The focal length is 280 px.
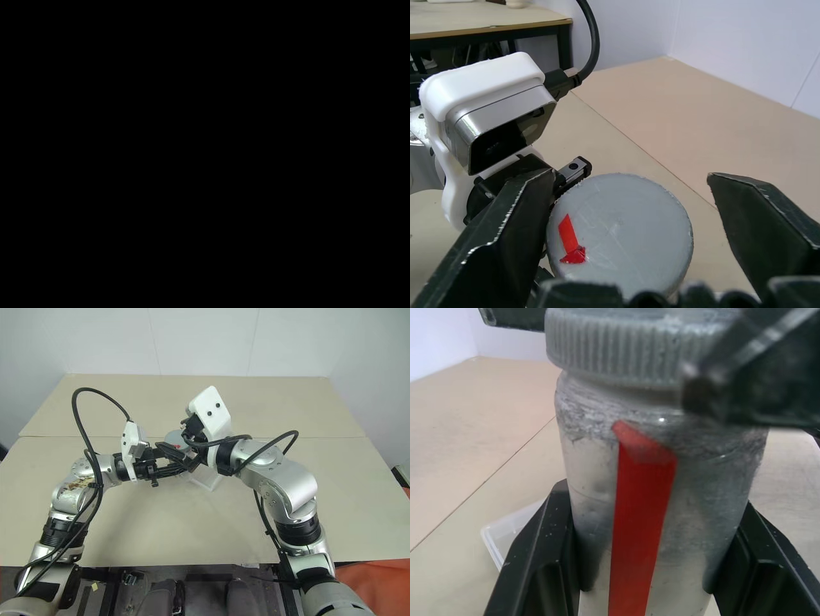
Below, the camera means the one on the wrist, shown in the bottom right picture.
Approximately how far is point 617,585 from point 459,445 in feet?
1.22

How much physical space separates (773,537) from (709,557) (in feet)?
0.05

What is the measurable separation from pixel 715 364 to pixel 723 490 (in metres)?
0.02

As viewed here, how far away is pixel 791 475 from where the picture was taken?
0.31 metres

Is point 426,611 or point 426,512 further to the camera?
point 426,512

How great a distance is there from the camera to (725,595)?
0.07m

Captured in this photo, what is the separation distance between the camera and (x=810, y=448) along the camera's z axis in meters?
0.35

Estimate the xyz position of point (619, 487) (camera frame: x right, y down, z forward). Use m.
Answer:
(0.001, 0.005, 0.055)

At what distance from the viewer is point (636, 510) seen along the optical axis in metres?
0.06

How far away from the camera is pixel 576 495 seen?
6.1cm

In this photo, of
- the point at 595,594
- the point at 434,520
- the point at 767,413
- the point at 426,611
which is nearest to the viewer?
the point at 767,413

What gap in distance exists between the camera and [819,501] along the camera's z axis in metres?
0.28

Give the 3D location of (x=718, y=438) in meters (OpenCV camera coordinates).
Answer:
(0.020, -0.005, 0.054)

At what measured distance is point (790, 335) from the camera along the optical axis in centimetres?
4.6

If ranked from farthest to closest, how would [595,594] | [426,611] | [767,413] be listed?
[426,611], [595,594], [767,413]

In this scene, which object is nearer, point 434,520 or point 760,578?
point 760,578

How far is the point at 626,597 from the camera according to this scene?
6.7cm

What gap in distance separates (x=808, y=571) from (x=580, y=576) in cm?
5.3

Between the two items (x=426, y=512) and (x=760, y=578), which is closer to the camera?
(x=760, y=578)

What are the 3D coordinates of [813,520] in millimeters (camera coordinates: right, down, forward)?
(182, 53, 255)

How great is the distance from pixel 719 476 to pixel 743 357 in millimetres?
22

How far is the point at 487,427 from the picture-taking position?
40.8cm
